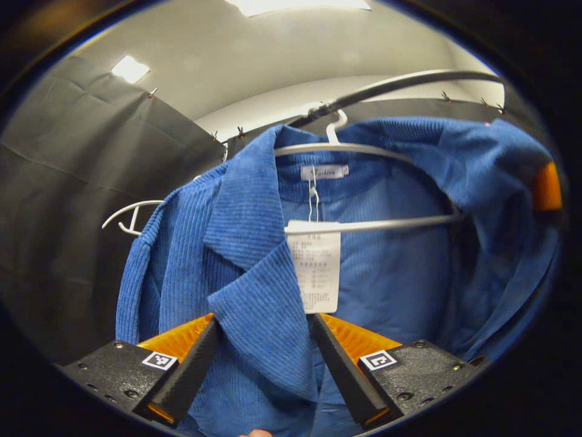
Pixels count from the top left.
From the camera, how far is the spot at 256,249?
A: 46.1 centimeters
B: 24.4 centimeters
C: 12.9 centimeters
C
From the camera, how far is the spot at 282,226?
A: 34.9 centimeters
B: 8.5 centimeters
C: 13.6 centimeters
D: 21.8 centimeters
C
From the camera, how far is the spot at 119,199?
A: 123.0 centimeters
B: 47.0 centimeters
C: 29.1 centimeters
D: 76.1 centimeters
B
